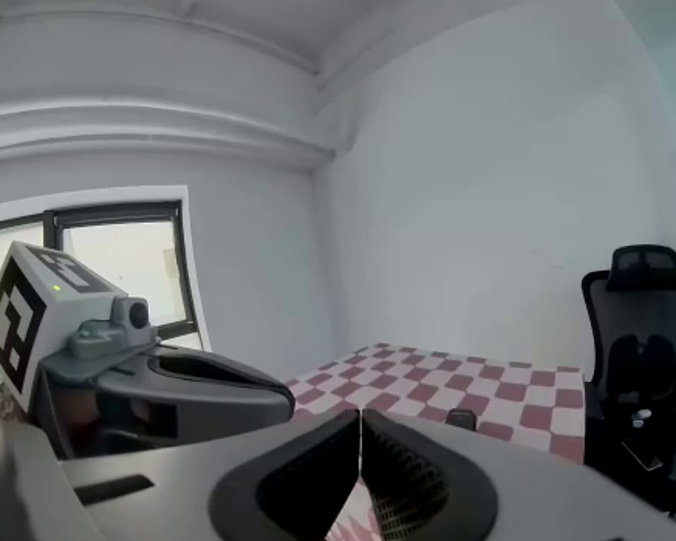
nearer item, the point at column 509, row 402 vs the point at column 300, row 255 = point at column 509, row 402
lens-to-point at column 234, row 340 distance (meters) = 1.44
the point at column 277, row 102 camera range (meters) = 1.71
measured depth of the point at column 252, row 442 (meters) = 0.06
